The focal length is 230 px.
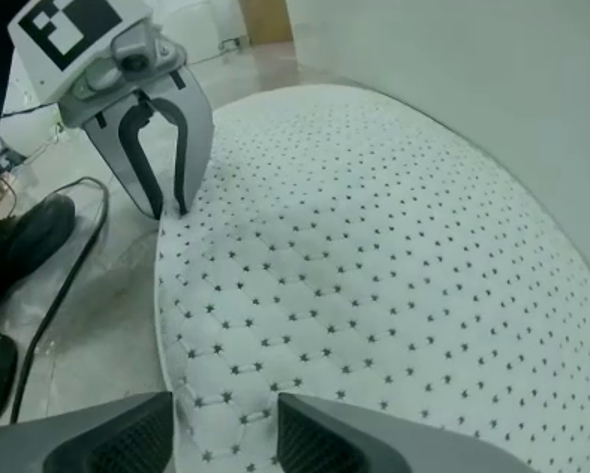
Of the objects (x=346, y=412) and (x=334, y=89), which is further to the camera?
(x=334, y=89)

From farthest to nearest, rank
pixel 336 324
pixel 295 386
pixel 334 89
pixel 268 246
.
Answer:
pixel 334 89 > pixel 268 246 > pixel 336 324 > pixel 295 386

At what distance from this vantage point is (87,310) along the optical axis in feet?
0.462

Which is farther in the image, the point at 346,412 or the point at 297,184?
the point at 297,184

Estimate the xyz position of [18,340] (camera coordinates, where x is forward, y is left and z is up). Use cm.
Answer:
(10.9, 30.0, -10.5)

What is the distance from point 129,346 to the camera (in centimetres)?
12.2

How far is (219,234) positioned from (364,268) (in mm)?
106

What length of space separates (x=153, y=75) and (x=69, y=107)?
0.072 metres

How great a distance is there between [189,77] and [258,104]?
25.0cm

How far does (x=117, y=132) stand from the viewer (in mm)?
136

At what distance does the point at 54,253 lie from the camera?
19.4cm

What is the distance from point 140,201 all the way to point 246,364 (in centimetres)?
15.2

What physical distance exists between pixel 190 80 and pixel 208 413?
227 millimetres

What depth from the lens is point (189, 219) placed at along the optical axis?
17.5 cm

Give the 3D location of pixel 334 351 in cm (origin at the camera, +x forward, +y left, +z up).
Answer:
(12.3, -2.6, -6.4)

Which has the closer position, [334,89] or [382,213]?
[382,213]

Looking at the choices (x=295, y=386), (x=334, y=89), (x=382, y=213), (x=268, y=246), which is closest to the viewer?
(x=295, y=386)

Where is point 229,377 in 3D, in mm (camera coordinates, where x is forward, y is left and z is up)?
(106, 32, -78)

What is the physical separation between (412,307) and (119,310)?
0.223 meters

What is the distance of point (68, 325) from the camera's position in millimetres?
129

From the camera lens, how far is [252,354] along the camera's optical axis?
0.115m

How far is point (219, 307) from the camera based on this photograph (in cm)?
12.9

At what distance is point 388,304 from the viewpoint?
0.469 feet
